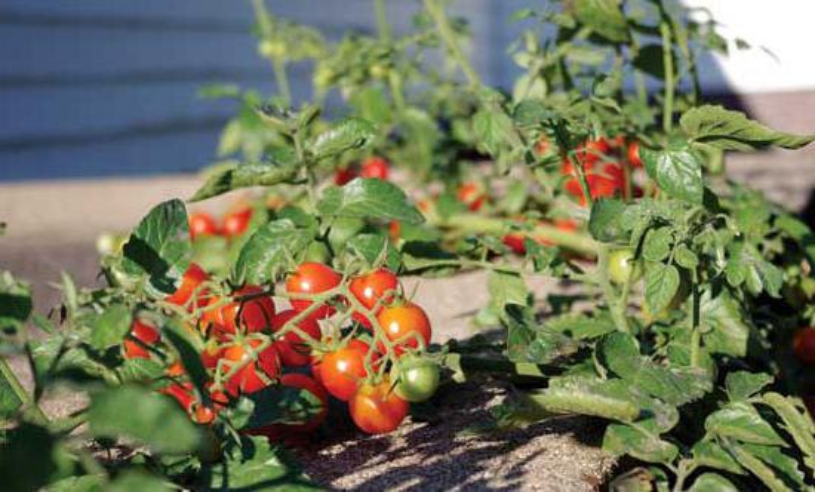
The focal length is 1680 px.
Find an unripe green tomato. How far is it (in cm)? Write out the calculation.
Location: (415, 378)
Edges: (393, 366), (434, 390)
Size in the image = √((434 - 393)² + (390 - 366)²) = 48 px
Real size ≈ 2.2 cm
Depth = focal length · real size / size in the image = 1680 · 2.2 / 48 = 77.0 cm
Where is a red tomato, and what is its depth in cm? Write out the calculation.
Location: (248, 313)
Edges: (205, 323), (273, 304)
Size in the image = √((273 - 205)² + (323 - 304)²) = 71 px
Real size ≈ 3.3 cm
Depth = focal length · real size / size in the image = 1680 · 3.3 / 71 = 78.1 cm
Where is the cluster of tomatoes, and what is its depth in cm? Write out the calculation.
Location: (304, 346)
Edges: (126, 340), (437, 366)
Size in the image = √((437 - 126)² + (366 - 340)²) = 312 px
Real size ≈ 14.7 cm
Depth = focal length · real size / size in the image = 1680 · 14.7 / 312 = 79.2 cm
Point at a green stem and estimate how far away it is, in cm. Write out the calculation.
Location: (537, 231)
Edges: (446, 218), (596, 245)
Size in the image = √((596 - 446)² + (245 - 218)²) = 152 px
Real size ≈ 11.2 cm
Depth = focal length · real size / size in the image = 1680 · 11.2 / 152 = 123.8 cm
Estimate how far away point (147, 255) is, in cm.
75.5
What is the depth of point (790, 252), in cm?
108.8
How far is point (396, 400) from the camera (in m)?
0.79
